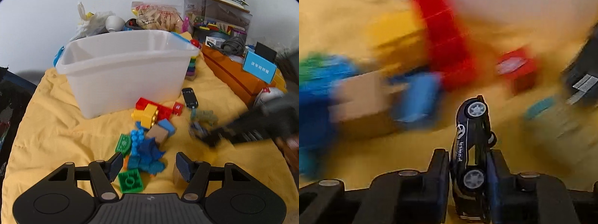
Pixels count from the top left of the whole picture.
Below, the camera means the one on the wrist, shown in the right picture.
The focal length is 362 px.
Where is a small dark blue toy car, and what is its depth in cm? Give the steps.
Position in the image: (471, 150)
Opposite edges: (468, 221), (478, 96)
Apparent size = sqrt((478 - 468)^2 + (221 - 96)^2) = 125 px
True size: about 4.8 cm
Depth = focal length * true size / apparent size = 362 * 4.8 / 125 = 13.9 cm
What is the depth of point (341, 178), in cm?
19.0
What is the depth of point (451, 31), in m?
0.219
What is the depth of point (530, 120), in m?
0.175
